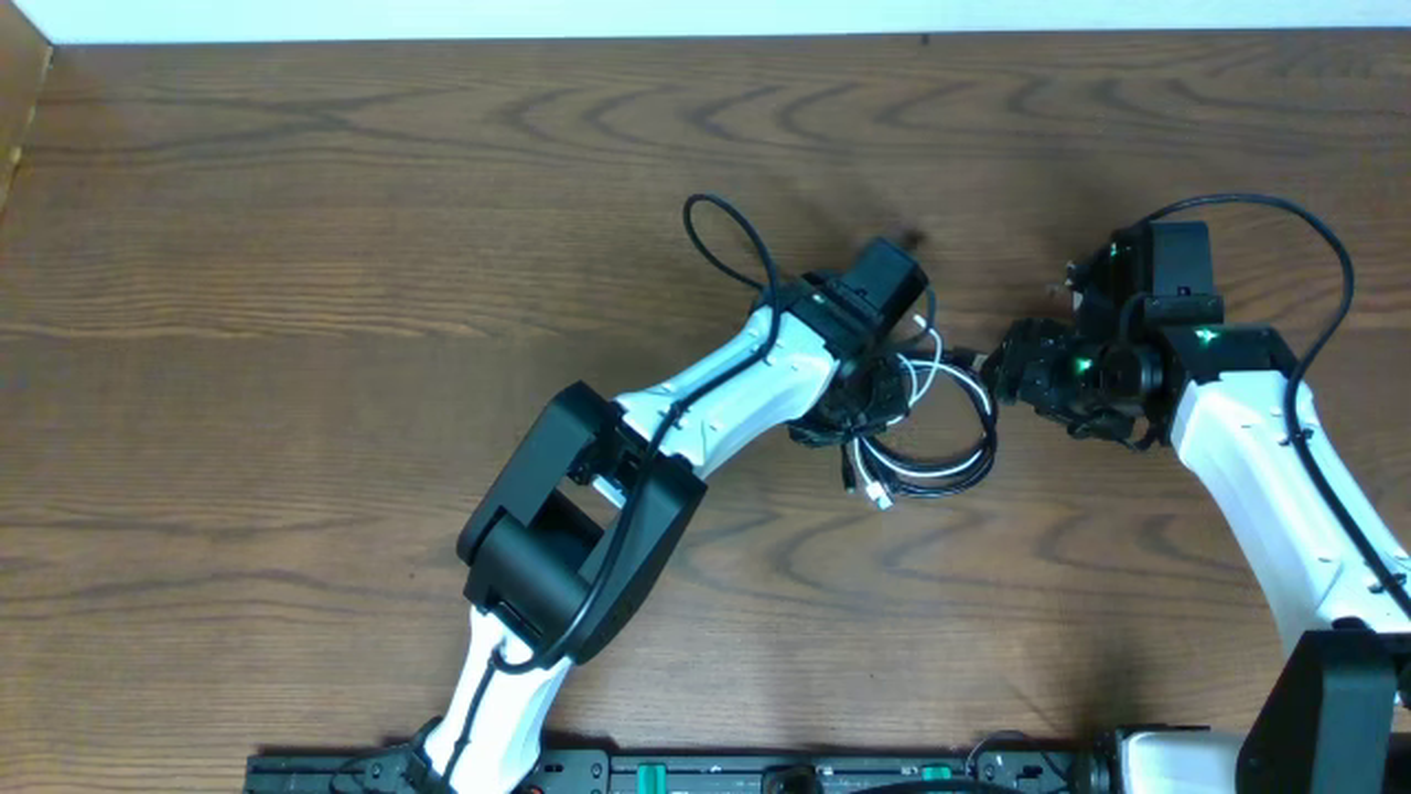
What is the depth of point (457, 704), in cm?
62.3
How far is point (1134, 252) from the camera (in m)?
0.66
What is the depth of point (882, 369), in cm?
83.1
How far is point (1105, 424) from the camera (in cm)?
76.2
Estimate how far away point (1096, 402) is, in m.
0.71
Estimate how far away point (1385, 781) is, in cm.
41.7
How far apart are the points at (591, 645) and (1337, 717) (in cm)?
33.3
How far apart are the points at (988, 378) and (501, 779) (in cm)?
47.9
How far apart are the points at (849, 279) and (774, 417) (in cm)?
15.8
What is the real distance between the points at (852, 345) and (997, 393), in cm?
17.9
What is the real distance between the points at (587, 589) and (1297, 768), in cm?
33.1
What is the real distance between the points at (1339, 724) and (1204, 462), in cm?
17.7
